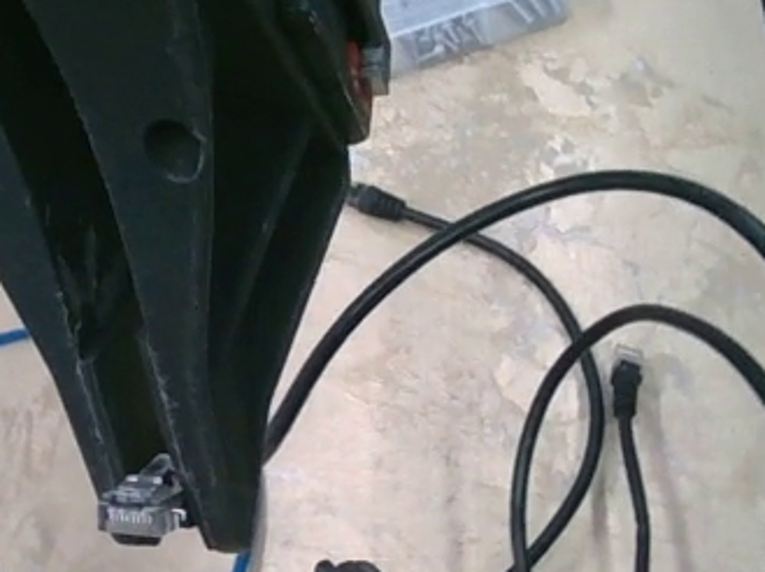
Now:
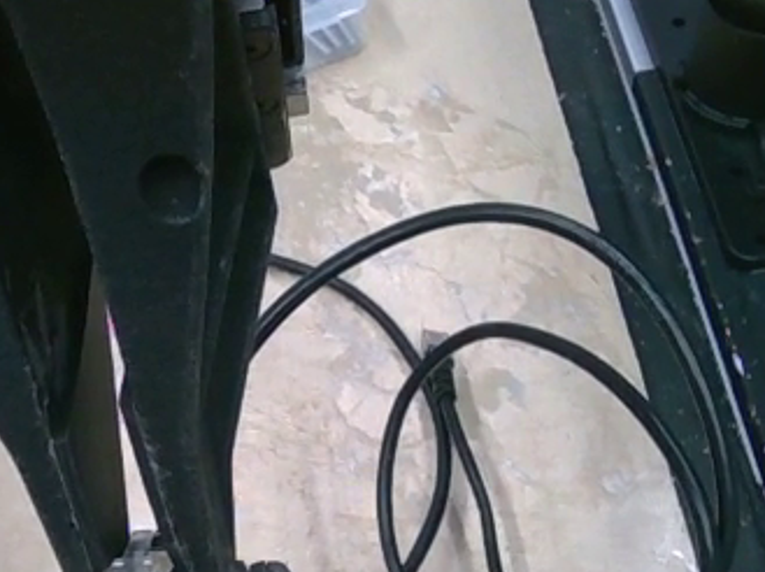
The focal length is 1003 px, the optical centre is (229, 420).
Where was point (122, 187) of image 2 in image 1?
moved
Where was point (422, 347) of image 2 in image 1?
[585, 326]
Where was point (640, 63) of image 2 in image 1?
out of view
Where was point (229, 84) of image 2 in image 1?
moved
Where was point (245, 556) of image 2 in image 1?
[383, 515]
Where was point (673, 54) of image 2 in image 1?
out of view
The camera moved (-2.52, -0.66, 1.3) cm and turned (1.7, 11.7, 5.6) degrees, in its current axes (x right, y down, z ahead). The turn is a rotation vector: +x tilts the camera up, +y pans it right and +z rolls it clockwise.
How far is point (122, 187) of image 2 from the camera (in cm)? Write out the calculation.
Same point in image 1: it moved, so can't triangulate
Depth by eye ≈ 11.8 cm
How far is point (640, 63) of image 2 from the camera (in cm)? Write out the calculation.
Same point in image 1: out of view, so can't triangulate
Depth by eye ≈ 51.5 cm
